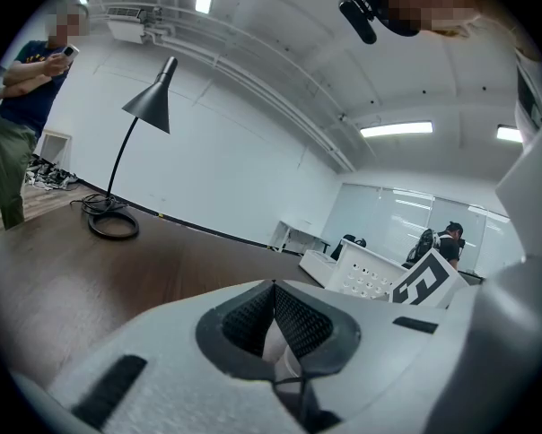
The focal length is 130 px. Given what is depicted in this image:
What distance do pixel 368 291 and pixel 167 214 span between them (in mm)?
2726

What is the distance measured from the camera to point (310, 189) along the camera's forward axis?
10.584 ft

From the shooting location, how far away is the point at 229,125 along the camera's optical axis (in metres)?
2.101

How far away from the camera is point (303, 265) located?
1.987 feet

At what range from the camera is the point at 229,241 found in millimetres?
549

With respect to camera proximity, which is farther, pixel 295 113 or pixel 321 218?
pixel 321 218

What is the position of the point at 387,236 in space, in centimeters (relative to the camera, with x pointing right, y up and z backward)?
(220.9, -37.7, -209.5)

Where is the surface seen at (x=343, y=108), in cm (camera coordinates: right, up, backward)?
(163.4, 246.3, -232.5)

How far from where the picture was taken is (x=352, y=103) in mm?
2095

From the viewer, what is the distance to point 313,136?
97.04 inches

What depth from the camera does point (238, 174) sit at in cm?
241.9

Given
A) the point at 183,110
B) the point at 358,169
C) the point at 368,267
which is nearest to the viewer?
the point at 368,267

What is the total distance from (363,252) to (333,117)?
3.419 metres

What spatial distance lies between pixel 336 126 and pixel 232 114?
2.274m

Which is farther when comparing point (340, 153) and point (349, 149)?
point (349, 149)

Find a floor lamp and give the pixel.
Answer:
(148, 108)

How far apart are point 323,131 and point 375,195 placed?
6.082 feet

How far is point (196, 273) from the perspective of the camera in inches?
11.03
